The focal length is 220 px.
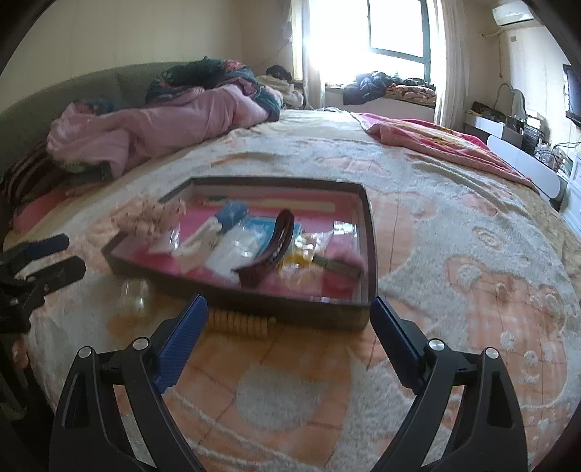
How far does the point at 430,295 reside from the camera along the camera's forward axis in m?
0.188

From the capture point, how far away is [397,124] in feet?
3.201

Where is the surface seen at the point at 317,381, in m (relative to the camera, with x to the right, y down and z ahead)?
(0.021, 0.099, 0.132)

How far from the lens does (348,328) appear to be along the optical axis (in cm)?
16.2

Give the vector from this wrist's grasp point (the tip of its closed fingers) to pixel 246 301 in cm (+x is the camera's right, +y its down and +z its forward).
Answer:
(-3.3, 1.1, 3.5)

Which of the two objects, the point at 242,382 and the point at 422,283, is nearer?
the point at 242,382

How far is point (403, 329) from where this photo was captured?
0.250ft

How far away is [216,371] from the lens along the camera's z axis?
0.137m

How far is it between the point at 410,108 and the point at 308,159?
2.461 metres

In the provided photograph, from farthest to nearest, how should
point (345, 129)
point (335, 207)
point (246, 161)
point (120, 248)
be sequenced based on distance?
point (345, 129), point (246, 161), point (335, 207), point (120, 248)

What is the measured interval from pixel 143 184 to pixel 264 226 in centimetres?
39.7

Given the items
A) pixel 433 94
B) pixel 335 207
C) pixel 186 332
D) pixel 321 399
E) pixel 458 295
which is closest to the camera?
pixel 186 332

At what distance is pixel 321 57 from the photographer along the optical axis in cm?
190.3

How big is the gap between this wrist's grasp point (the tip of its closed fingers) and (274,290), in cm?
7.1

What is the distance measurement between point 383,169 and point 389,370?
442mm

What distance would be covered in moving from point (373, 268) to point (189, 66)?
1.385 meters

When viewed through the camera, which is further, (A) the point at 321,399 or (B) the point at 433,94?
(B) the point at 433,94

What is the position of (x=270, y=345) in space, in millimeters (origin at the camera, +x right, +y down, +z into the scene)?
(-14, 82, 158)

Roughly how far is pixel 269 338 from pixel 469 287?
0.220 m

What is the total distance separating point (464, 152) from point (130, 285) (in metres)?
1.003

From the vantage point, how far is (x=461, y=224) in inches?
11.15

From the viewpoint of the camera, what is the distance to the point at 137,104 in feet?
3.219

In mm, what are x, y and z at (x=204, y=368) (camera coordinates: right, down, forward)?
(-63, 97, 138)

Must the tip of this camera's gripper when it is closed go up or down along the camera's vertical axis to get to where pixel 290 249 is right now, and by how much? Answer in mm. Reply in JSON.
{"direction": "up", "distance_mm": 26}

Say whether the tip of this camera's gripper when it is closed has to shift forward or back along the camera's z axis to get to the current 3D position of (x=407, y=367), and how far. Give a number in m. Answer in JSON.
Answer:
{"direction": "back", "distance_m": 0.065}

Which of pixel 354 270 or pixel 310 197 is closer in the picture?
pixel 354 270

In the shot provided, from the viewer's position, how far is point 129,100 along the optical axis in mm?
920
